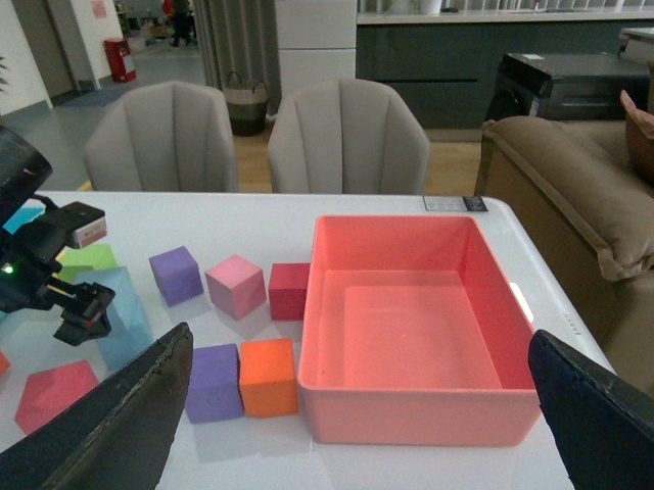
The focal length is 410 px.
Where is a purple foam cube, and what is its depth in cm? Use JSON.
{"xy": [215, 398], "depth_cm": 43.2}
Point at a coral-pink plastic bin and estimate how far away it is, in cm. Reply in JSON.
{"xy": [419, 332], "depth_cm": 56.4}
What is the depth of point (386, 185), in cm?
112.3
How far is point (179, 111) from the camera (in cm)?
113.5
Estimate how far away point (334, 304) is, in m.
0.62
